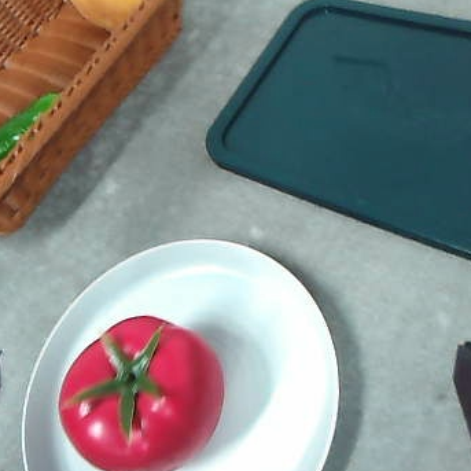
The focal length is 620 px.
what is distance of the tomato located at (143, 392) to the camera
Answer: I'd say 29.8 cm.
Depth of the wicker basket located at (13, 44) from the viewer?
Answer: About 56.3 cm from the camera.
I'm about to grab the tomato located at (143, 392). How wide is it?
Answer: Probably around 8.0 cm.
